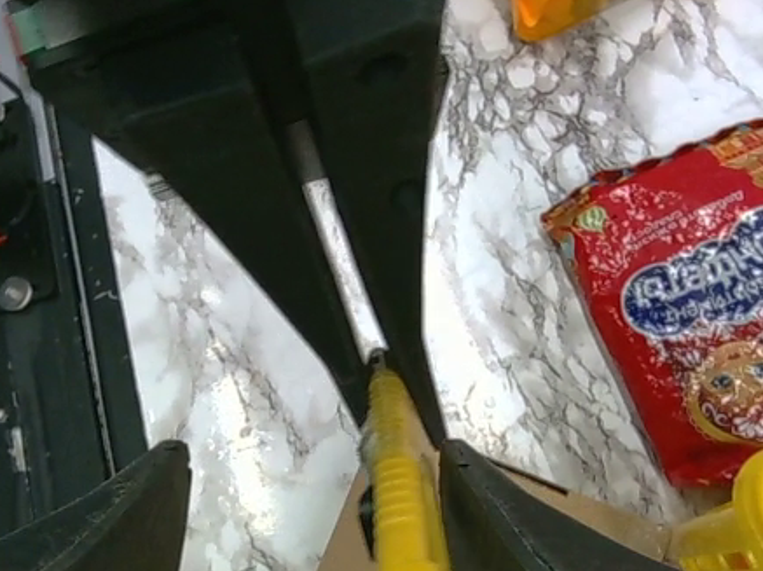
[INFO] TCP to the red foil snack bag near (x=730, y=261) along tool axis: 24.7 centimeters
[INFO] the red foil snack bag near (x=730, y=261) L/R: right
